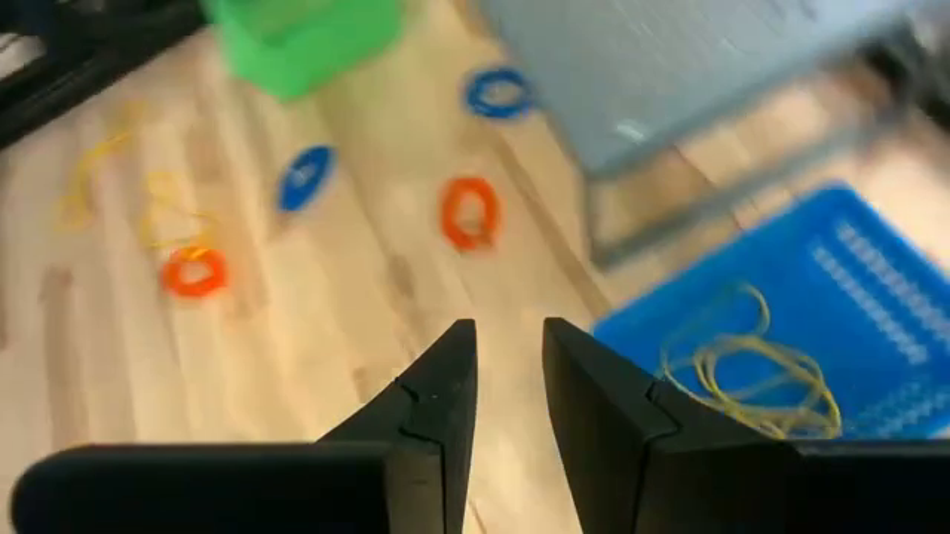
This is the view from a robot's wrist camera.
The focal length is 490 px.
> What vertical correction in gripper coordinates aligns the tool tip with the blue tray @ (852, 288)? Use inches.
down by 2.0
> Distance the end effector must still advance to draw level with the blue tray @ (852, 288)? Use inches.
5.8
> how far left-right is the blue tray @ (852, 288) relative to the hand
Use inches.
right by 7.9
